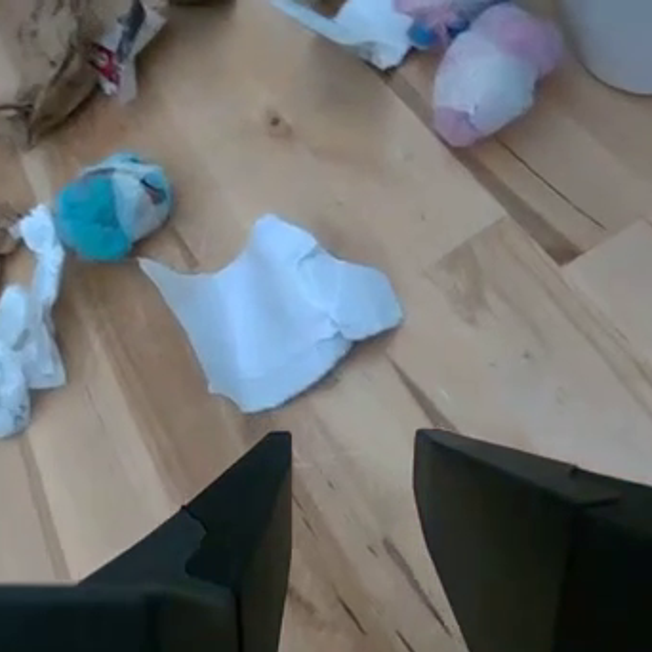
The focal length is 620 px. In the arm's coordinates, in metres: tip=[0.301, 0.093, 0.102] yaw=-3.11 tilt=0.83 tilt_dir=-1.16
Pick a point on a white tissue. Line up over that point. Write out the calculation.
White tissue: at (277, 313)
Spot straight below the gripper: (449, 525)
Error right in the image ≈ -0.059 m
Error up in the image ≈ 0.084 m
Image right, in the arm's axes = (cos(yaw), sin(yaw)) = (cos(-3.11), sin(-3.11)) = (-1.000, -0.032)
Image up, in the arm's axes = (-sin(yaw), cos(yaw)) = (0.032, -1.000)
Move = error right * image right + error up * image up = -0.059 * (-1.000, -0.032) + 0.084 * (0.032, -1.000) = (0.062, -0.082) m
Goal = tip + move = (0.301, 0.093) + (0.062, -0.082) = (0.363, 0.011) m
Length of the move = sqrt(0.062^2 + (-0.082)^2) = 0.103 m
Lined up to begin with (within 0.02 m)? 0.103 >= 0.02, so no
